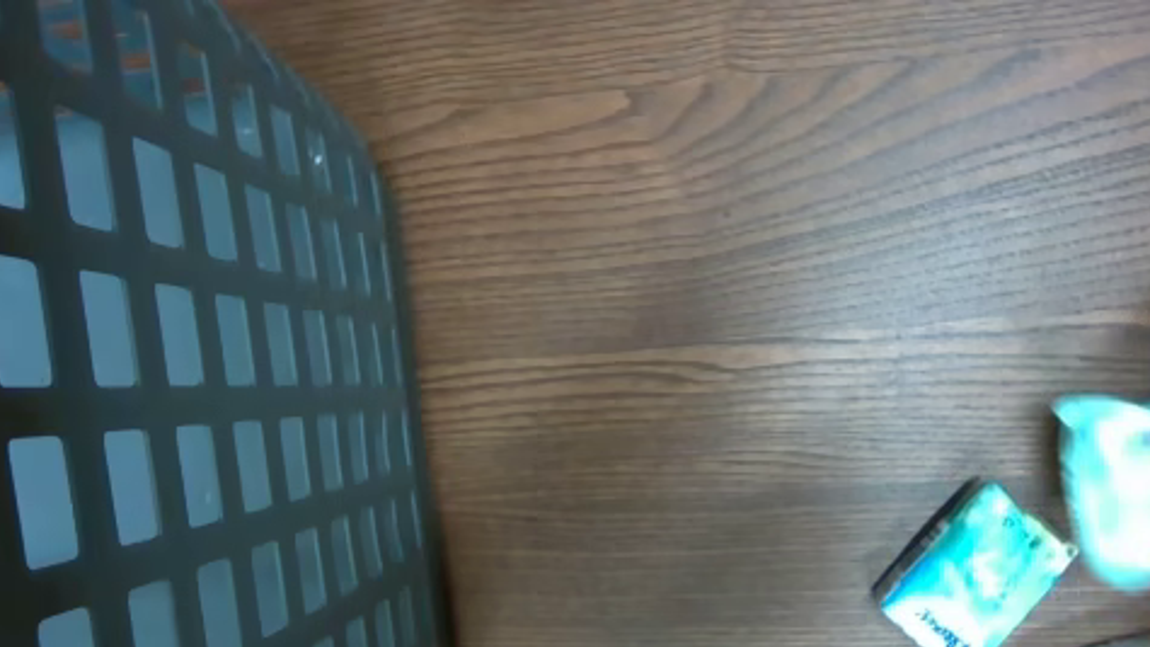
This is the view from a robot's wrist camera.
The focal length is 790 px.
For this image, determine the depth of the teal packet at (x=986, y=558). roughly 33.8 cm
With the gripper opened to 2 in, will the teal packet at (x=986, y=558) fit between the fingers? nope
